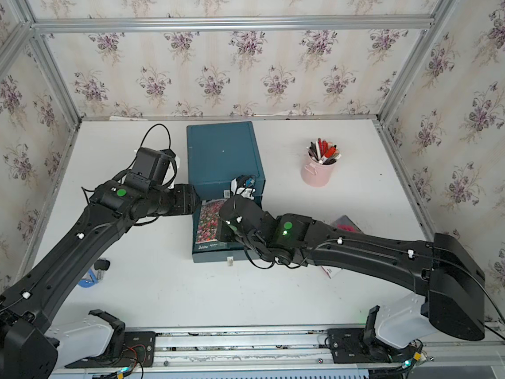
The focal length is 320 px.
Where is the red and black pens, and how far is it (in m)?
(319, 150), 1.001 m
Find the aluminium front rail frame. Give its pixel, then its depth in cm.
(244, 361), 73.6 cm
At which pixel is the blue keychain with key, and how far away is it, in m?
(101, 266), 0.843 m
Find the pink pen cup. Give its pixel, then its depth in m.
(316, 174), 0.973 m
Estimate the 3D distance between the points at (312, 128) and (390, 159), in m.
0.285
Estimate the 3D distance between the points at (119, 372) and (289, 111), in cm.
97.0
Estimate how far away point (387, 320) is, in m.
0.606
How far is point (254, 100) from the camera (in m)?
1.220
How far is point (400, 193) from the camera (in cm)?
103.5
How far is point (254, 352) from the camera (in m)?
0.748
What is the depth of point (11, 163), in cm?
90.4
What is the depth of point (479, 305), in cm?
44.3
